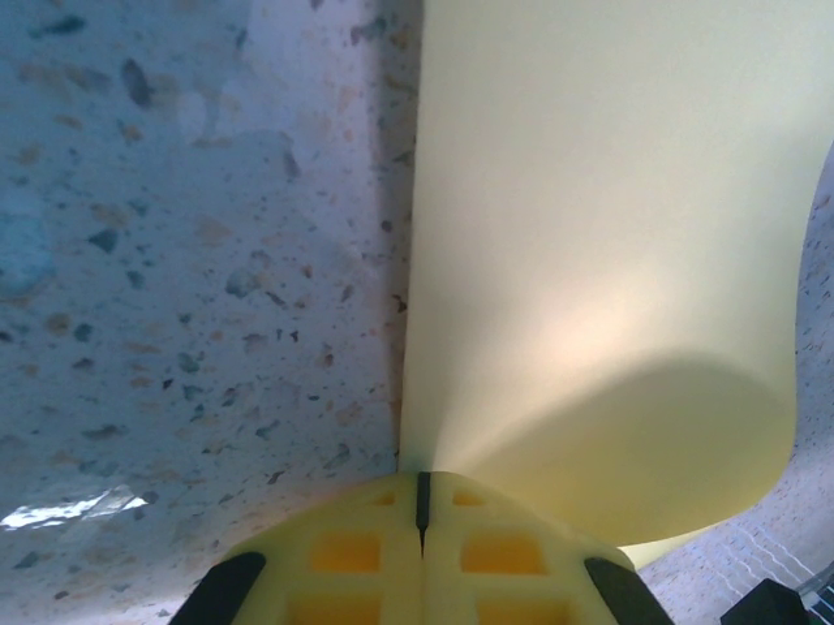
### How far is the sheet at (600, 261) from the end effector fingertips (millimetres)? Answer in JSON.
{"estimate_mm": 53}

